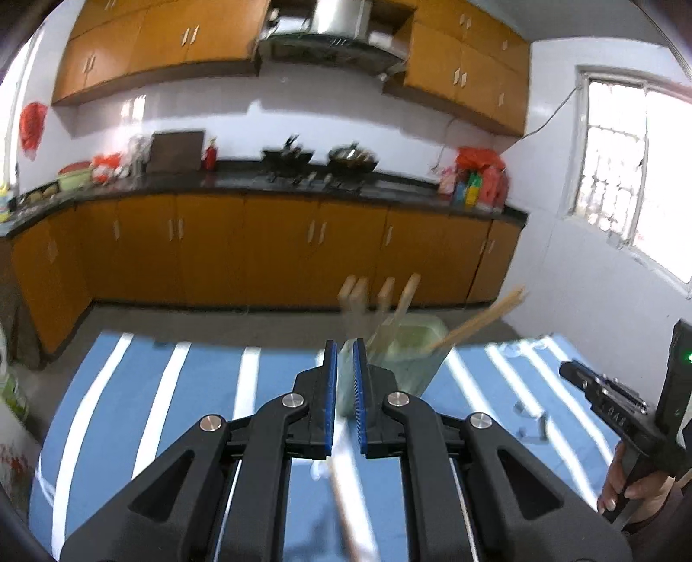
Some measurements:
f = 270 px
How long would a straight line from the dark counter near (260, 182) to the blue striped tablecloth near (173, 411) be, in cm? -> 127.0 cm
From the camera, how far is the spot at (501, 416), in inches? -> 14.9 in
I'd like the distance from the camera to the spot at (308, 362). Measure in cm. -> 45.3 cm
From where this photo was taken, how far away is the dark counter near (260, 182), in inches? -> 52.0 in
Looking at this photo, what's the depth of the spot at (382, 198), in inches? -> 55.2 in
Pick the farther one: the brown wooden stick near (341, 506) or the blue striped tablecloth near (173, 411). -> the blue striped tablecloth
